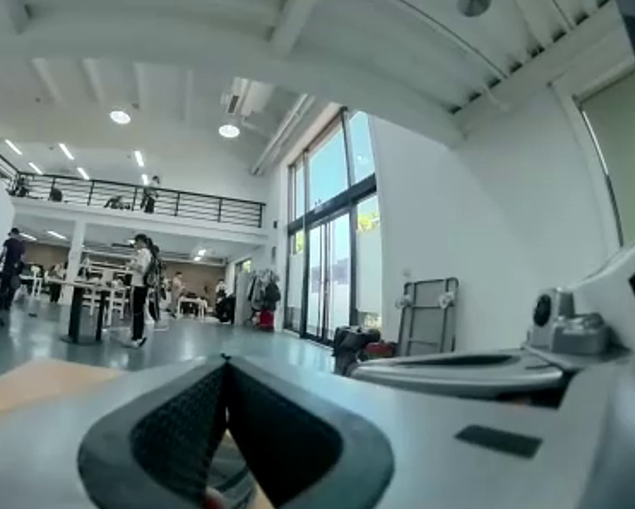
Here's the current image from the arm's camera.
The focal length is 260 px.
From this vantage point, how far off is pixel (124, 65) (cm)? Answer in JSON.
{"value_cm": 293.8}
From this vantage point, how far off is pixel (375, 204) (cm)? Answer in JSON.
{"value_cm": 419.6}
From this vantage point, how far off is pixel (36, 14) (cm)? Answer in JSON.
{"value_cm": 60.7}
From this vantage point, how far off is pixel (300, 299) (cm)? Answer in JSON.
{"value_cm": 556.0}
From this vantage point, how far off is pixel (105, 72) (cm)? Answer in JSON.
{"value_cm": 289.4}
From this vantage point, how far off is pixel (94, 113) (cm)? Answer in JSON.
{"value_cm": 364.2}
